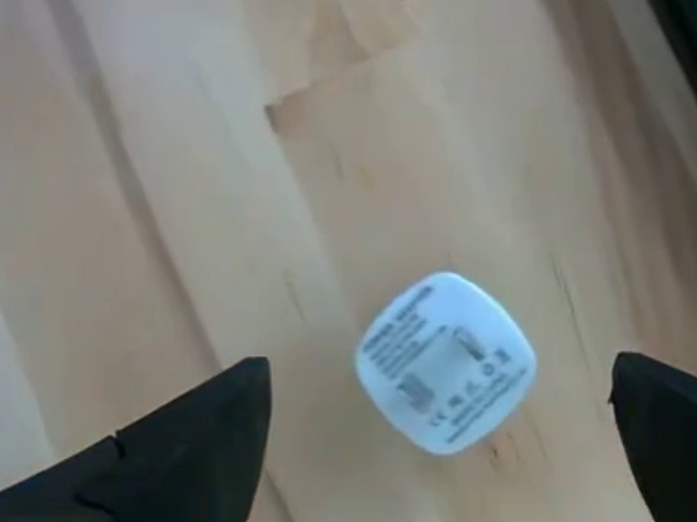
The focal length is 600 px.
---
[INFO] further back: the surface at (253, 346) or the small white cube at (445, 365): The surface at (253, 346)
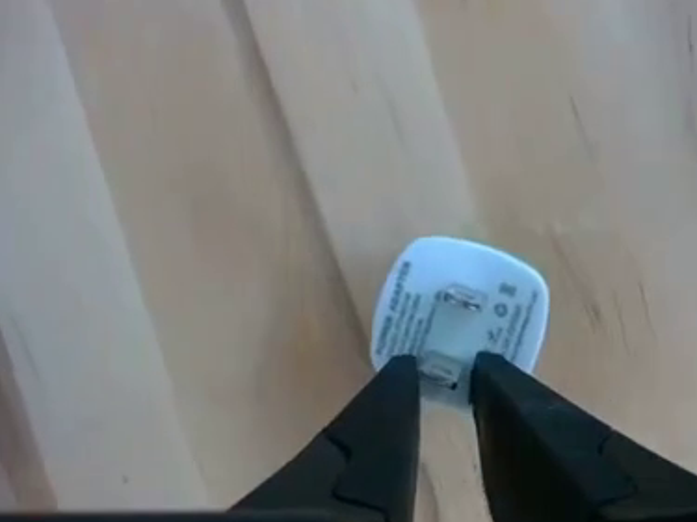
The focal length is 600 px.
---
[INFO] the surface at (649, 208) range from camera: 5.1in
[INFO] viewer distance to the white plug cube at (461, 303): 4.2in
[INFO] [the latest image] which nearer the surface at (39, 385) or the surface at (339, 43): The surface at (339, 43)
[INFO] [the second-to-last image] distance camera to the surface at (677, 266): 5.4in
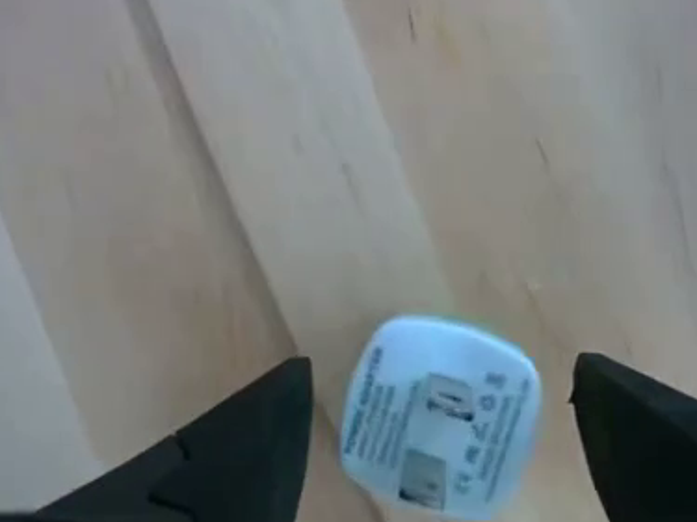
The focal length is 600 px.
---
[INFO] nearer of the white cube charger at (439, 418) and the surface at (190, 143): The white cube charger at (439, 418)
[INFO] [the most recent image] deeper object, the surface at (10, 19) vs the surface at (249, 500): The surface at (10, 19)
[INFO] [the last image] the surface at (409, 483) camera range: 4.3in
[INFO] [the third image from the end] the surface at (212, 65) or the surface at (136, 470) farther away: The surface at (212, 65)
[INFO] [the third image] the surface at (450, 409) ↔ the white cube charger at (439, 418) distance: 0.1in
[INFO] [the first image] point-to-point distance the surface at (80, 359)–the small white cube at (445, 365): 4.1in
